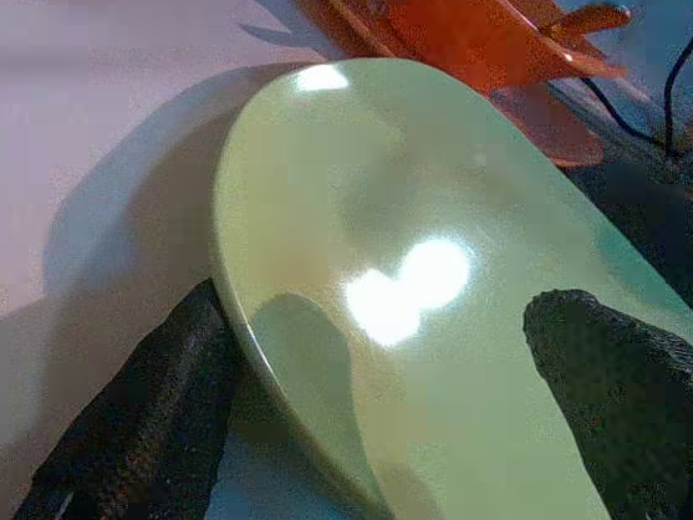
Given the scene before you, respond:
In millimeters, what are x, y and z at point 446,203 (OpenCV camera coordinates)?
(35, -20, 183)

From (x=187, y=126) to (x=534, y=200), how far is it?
0.150 meters

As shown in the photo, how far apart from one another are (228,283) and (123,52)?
10.9 cm

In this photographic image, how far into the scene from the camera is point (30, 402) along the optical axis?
82 mm

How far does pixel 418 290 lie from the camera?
14.7cm

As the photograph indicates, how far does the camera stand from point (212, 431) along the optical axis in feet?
0.245

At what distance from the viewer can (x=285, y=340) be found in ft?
0.308

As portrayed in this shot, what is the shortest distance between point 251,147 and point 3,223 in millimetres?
54

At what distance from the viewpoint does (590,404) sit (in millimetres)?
84

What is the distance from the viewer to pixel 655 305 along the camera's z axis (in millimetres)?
236

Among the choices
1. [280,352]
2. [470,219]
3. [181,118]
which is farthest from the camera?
[470,219]

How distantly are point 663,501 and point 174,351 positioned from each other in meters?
0.069

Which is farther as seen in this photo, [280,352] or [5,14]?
[5,14]

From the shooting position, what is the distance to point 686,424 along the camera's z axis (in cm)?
6.5

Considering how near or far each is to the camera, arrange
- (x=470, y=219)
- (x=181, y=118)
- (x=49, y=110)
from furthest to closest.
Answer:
(x=470, y=219), (x=181, y=118), (x=49, y=110)

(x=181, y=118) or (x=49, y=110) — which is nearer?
(x=49, y=110)

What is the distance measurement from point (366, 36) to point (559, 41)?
0.101 m

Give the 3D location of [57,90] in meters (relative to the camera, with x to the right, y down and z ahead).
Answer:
(-0.076, -0.044, 0.130)

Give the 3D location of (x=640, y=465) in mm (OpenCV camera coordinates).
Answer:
(41, 29, 72)

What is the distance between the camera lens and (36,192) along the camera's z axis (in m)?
0.107

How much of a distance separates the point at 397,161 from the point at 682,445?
125 mm

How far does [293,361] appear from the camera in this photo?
92 millimetres

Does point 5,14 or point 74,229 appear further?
point 5,14
